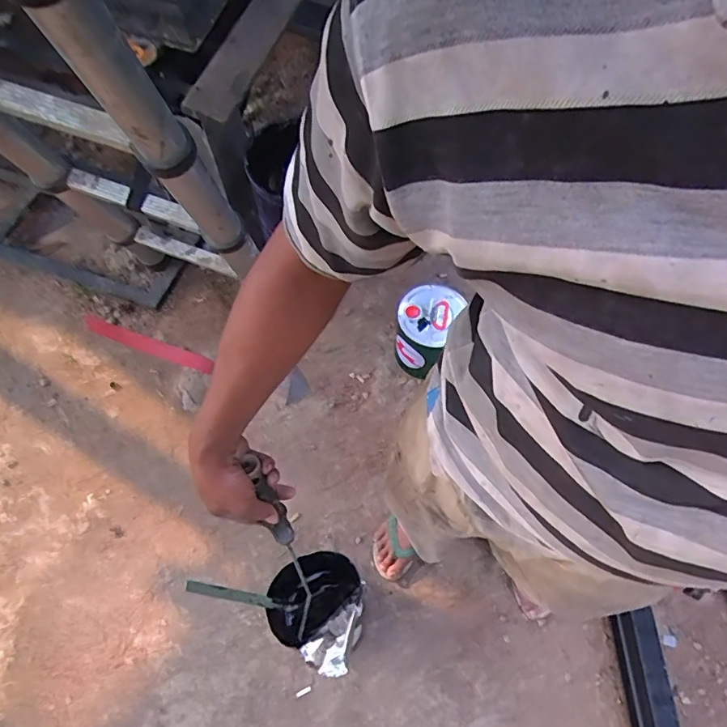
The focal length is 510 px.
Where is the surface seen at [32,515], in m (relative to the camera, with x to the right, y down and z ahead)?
(-0.822, 0.377, 1.279)

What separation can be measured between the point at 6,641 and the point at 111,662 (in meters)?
0.243

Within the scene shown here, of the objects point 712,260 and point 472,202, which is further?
point 472,202

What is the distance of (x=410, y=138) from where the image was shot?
19.4 cm

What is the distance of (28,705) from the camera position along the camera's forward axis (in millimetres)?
1110

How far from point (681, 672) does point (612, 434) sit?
4.094ft

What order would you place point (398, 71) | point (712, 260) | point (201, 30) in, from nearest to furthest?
point (712, 260) → point (398, 71) → point (201, 30)

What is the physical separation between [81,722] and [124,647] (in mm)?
157

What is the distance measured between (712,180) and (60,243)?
1833mm

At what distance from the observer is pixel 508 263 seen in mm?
203

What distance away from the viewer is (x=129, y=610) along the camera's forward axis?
1.195 meters

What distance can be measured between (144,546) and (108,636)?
0.659ft

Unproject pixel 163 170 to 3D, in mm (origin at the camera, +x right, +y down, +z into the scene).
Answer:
(-281, -272, 724)

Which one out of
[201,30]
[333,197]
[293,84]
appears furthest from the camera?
[293,84]

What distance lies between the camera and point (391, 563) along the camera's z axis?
47.66 inches

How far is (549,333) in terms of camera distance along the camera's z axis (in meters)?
0.229

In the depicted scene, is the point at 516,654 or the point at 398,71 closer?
the point at 398,71

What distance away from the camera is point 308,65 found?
233.1 centimetres

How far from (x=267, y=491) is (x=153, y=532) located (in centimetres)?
80.0

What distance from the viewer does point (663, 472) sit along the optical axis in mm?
265

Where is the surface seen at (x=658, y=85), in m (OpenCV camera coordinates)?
(0.082, -0.077, 0.142)

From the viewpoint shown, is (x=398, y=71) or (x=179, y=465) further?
(x=179, y=465)

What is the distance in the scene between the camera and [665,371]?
0.198 metres
